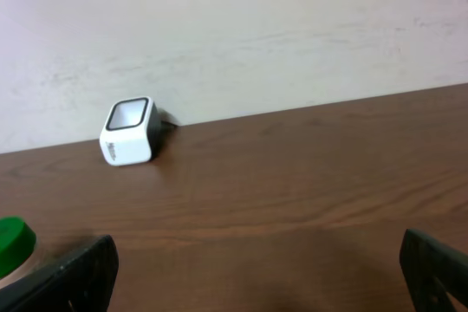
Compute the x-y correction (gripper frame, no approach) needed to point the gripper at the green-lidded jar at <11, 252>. Left: 21.4 cm and down: 10.8 cm
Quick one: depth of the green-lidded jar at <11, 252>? About 24.4 cm
